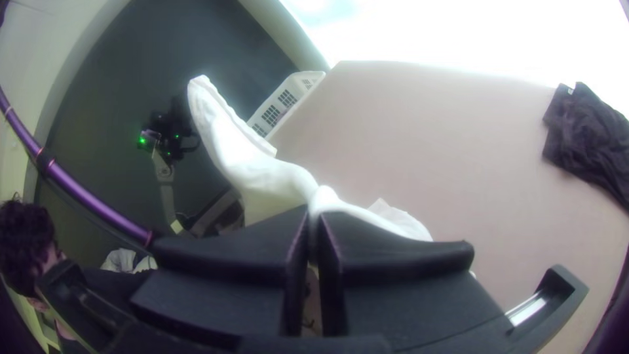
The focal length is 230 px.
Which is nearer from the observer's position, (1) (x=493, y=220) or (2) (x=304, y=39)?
(1) (x=493, y=220)

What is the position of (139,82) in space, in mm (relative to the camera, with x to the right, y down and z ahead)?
(-1391, -540, 1324)

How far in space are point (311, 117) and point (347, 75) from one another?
235 mm

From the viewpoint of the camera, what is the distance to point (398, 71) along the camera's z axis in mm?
701

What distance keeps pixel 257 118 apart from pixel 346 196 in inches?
36.97

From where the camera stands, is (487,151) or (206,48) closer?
(487,151)

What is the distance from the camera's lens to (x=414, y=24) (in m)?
0.678

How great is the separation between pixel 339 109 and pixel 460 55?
19.55 inches

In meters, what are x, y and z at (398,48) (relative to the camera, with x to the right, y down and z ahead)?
(0.357, -0.440, 0.854)

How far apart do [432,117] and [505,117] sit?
19.6 centimetres

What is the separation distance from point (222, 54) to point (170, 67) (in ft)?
1.441

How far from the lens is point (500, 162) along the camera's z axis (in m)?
0.333

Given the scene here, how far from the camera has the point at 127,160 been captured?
1.430 m

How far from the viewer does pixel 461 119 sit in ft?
1.472

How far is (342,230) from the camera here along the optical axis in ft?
0.205

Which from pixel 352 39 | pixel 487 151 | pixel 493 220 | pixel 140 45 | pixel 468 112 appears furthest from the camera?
pixel 140 45

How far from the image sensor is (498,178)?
32.2cm

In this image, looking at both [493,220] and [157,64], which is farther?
[157,64]

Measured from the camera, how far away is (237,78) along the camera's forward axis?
1.692 metres

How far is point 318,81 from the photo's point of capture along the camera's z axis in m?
1.009

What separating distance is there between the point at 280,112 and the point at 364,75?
668mm

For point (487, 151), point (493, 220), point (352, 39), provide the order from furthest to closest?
point (352, 39) > point (487, 151) > point (493, 220)

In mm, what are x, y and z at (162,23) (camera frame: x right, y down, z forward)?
(-1209, -1003, 1268)
